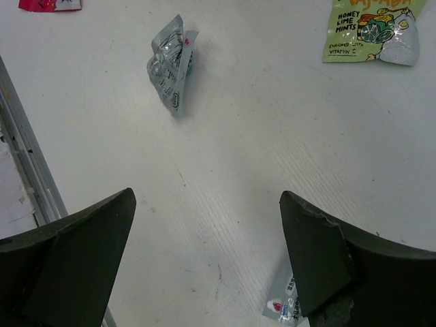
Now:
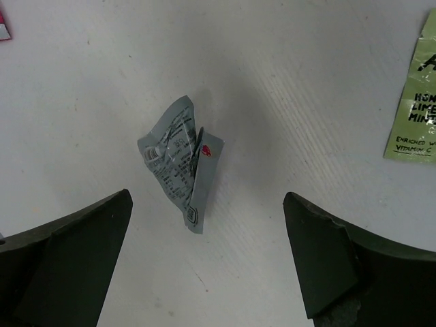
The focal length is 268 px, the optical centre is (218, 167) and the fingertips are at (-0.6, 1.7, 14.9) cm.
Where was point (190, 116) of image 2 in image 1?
[180, 31]
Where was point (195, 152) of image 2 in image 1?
[182, 51]
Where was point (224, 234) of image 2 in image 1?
[202, 132]
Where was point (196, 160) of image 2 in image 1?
[181, 52]
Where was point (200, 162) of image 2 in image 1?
[182, 51]
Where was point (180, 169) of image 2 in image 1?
[171, 66]
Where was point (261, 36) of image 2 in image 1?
out of view
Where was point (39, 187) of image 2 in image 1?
[73, 105]
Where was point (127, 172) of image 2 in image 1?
[137, 88]
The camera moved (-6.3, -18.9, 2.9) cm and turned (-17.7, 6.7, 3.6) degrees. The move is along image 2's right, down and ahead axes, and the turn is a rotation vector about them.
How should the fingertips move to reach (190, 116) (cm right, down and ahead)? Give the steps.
Match in image 1: (180, 31)
Lens distortion: small
Without the rotation = (180, 31) rotated by (17.7, -6.7, -3.6) degrees = (119, -99)
Parallax in y = -99 - 116 = -215 px
Pixels from centre = -99 - 167 = -266 px
Depth = (focal length * move down - pixels from centre * move ahead) / parallax = (268 * (-18.9) - (-266) * 2.9) / (-215) = (-5065.2 - (-771.4)) / (-215) = -4293.8 / (-215) = 20.0 cm
Right of the camera = (x - centre x) * depth / focal length = (190 - 218) * 20.0 / 268 = -2.1 cm
Down from the camera = (y - centre y) * depth / focal length = (116 - 167) * 20.0 / 268 = -3.8 cm
Offset = (right, down, depth) - fingertips = (-2.1, -3.8, 20.0) - (-0.6, 1.7, 14.9) = (-1.5, -5.5, 5.1) cm
Between the fingers? no
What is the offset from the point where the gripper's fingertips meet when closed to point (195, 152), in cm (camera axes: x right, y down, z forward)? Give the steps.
Match in image 1: (182, 51)
Lens distortion: small
Without the rotation = (182, 51) rotated by (17.7, -6.7, -3.6) degrees = (125, -68)
Parallax in y = -68 - 152 = -220 px
Pixels from centre = -68 - 167 = -235 px
Depth = (focal length * move down - pixels from centre * move ahead) / parallax = (268 * (-18.9) - (-235) * 2.9) / (-220) = (-5065.2 - (-681.5)) / (-220) = -4383.7 / (-220) = 19.9 cm
Right of the camera = (x - centre x) * depth / focal length = (195 - 218) * 19.9 / 268 = -1.7 cm
Down from the camera = (y - centre y) * depth / focal length = (152 - 167) * 19.9 / 268 = -1.1 cm
Offset = (right, down, depth) - fingertips = (-1.7, -1.1, 19.9) - (-0.6, 1.7, 14.9) = (-1.1, -2.8, 5.0) cm
Between the fingers? no
